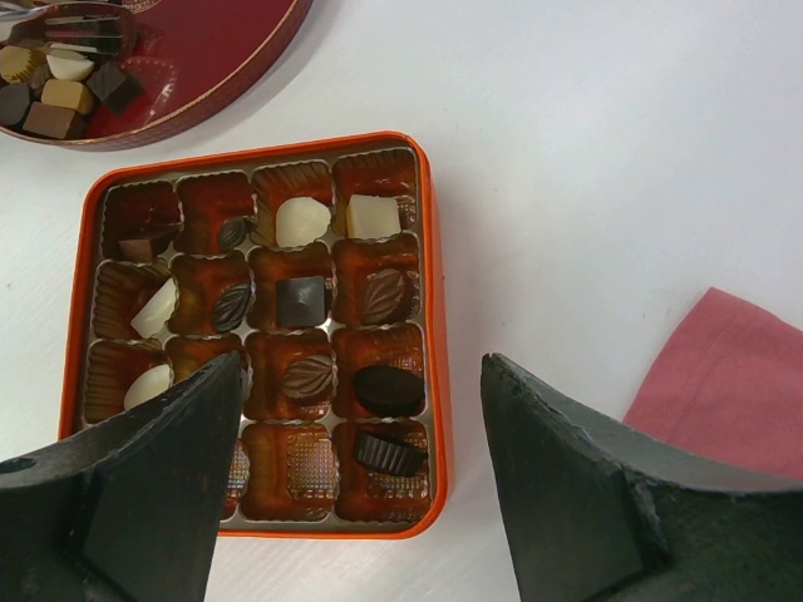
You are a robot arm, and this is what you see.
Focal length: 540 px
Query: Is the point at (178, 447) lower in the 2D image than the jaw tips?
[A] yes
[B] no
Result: [A]
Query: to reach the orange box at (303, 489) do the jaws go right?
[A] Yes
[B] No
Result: [B]
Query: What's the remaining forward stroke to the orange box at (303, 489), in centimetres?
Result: 1.8 centimetres
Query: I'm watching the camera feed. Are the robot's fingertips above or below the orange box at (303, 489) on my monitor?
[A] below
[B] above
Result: [B]
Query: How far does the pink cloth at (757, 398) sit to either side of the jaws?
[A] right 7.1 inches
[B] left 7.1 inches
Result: [A]
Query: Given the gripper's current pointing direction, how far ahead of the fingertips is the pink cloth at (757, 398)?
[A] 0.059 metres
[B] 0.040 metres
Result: [B]
